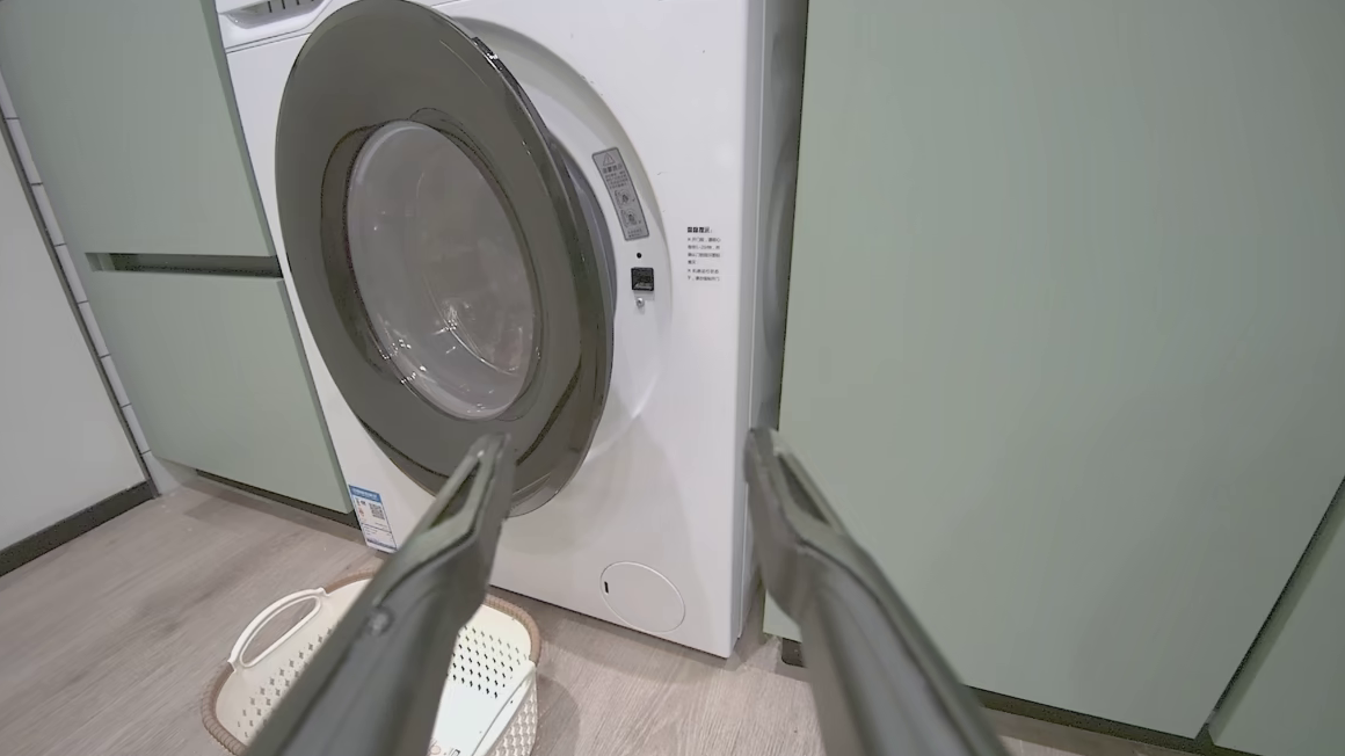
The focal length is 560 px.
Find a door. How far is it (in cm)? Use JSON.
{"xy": [311, 227], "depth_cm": 64.3}
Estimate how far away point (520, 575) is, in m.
0.77
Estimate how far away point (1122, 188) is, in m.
0.37
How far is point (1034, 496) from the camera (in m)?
0.47
